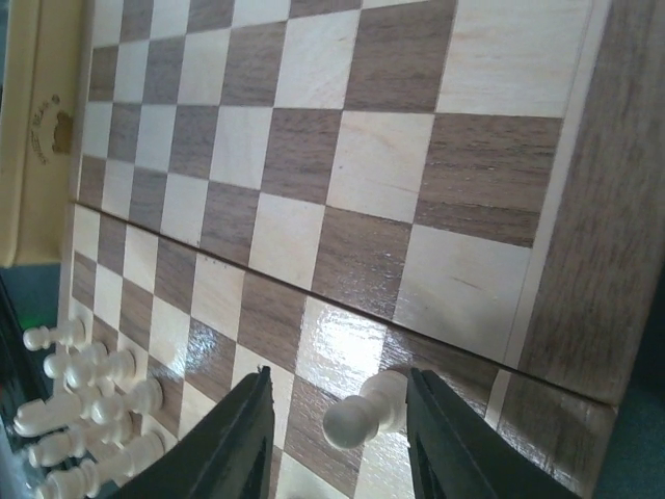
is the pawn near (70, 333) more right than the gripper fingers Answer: no
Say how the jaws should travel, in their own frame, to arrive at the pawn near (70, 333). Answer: left by 15.5 cm; down by 7.4 cm; forward by 11.6 cm
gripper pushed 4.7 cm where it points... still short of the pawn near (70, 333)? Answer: yes
